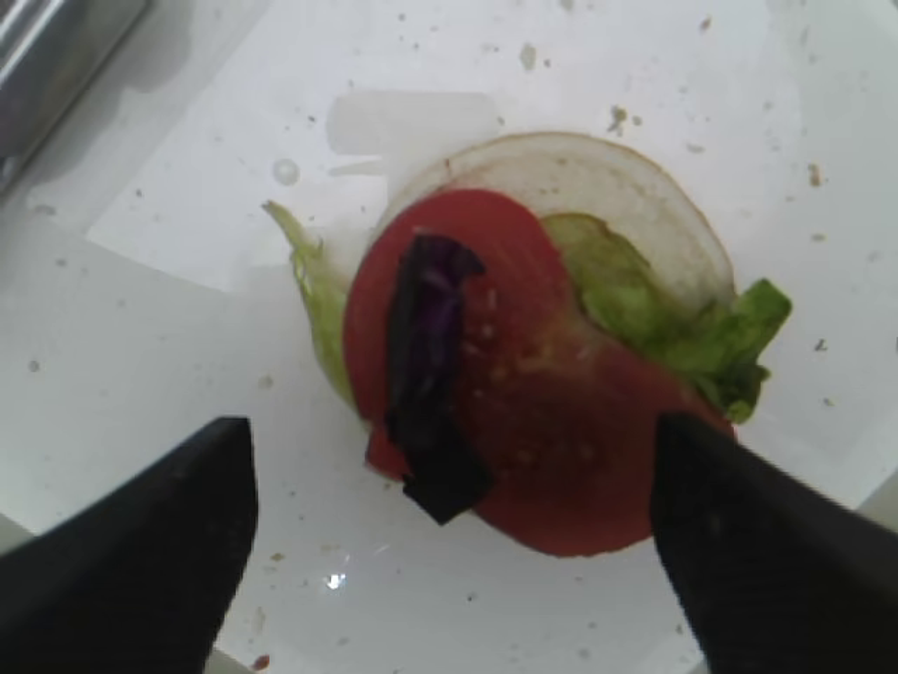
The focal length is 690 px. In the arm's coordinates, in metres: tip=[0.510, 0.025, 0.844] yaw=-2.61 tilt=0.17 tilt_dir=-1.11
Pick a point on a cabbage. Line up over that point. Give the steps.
Cabbage: pixel (431, 371)
Going straight down, the gripper lands at: (453, 423)
Gap right in the picture ≈ -0.005 m
Gap up in the picture ≈ 0.013 m
Picture right, in the arm's axes = (cos(yaw), sin(yaw)) = (cos(-2.61), sin(-2.61)) = (-0.862, -0.507)
Picture up, in the arm's axes = (-sin(yaw), cos(yaw)) = (0.507, -0.862)
Move = gap right · picture right + gap up · picture up = -0.005 · (-0.862, -0.507) + 0.013 · (0.507, -0.862) = (0.011, -0.009) m
New position = tip + move = (0.510, 0.025) + (0.011, -0.009) = (0.521, 0.016) m
Length of the move = √(0.011² + (-0.009)²) = 0.014 m
Lined up before the move (within 0.02 m)? 0.014 < 0.02, so yes
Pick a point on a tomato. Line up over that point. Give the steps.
Tomato: pixel (526, 407)
Going straight down, the gripper lands at: (453, 423)
Gap right in the picture ≈ 0.015 m
Gap up in the picture ≈ 0.002 m
Picture right, in the arm's axes = (cos(yaw), sin(yaw)) = (cos(-2.61), sin(-2.61)) = (-0.862, -0.507)
Picture up, in the arm's axes = (-sin(yaw), cos(yaw)) = (0.507, -0.862)
Move = gap right · picture right + gap up · picture up = 0.015 · (-0.862, -0.507) + 0.002 · (0.507, -0.862) = (-0.012, -0.009) m
New position = tip + move = (0.510, 0.025) + (-0.012, -0.009) = (0.498, 0.016) m
Length of the move = √((-0.012)² + (-0.009)²) = 0.015 m
Lined up before the move (within 0.02 m)? 0.015 < 0.02, so yes
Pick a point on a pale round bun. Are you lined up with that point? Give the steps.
Pale round bun: pixel (639, 211)
Going straight down, the gripper lands at: (453, 423)
Gap right in the picture ≈ 0.040 m
Gap up in the picture ≈ 0.042 m
Picture right, in the arm's axes = (cos(yaw), sin(yaw)) = (cos(-2.61), sin(-2.61)) = (-0.862, -0.507)
Picture up, in the arm's axes = (-sin(yaw), cos(yaw)) = (0.507, -0.862)
Move = gap right · picture right + gap up · picture up = 0.040 · (-0.862, -0.507) + 0.042 · (0.507, -0.862) = (-0.013, -0.056) m
New position = tip + move = (0.510, 0.025) + (-0.013, -0.056) = (0.497, -0.031) m
Length of the move = √((-0.013)² + (-0.056)²) = 0.057 m
Lined up (within 0.02 m)? 0.057 ≥ 0.02, so no
